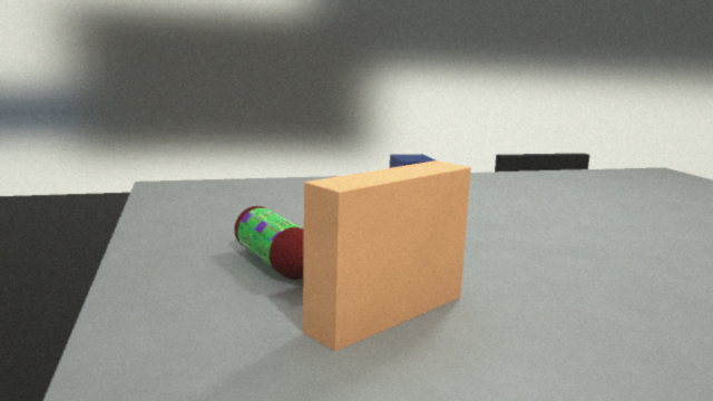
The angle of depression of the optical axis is 14°.
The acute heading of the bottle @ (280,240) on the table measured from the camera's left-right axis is 57°.
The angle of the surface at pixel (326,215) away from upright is 0°.
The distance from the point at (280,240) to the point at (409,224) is 20cm.
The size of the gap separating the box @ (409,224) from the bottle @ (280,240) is 6cm.
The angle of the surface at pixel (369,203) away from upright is 0°.
